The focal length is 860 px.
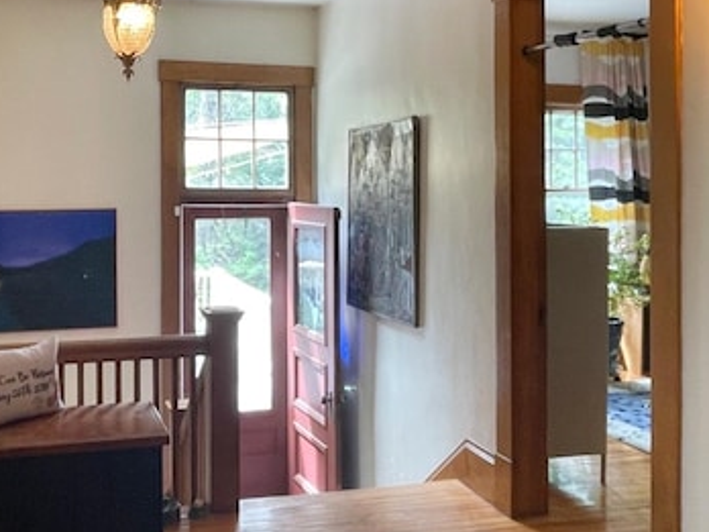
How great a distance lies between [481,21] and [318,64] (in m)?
2.26

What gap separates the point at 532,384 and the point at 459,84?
139cm

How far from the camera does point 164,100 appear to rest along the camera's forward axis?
5.59m

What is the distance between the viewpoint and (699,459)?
9.13ft

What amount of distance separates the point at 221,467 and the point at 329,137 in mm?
2815

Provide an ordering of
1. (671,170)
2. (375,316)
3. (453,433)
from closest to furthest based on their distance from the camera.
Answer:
(671,170) < (453,433) < (375,316)

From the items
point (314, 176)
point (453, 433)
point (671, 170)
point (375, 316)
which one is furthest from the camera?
point (314, 176)

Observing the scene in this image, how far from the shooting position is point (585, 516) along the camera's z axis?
12.7 ft

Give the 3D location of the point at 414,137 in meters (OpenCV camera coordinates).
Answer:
(0.30, -0.66, 4.45)

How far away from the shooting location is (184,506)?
144 inches

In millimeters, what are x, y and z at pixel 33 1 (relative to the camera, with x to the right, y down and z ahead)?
(-2060, -1702, 5236)

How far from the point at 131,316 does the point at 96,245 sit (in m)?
0.53

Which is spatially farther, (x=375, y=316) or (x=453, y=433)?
(x=375, y=316)

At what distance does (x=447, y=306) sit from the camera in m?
4.27

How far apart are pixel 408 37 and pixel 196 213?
197 centimetres

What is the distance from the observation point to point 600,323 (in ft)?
13.8

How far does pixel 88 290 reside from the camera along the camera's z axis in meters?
5.48

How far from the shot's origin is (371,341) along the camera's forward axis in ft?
17.2

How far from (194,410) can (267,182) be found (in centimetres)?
265

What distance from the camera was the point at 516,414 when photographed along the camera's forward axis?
375 cm

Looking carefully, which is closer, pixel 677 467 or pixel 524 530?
pixel 677 467

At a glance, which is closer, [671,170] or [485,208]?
[671,170]

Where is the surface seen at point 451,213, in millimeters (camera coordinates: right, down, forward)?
(451, -257, 4176)
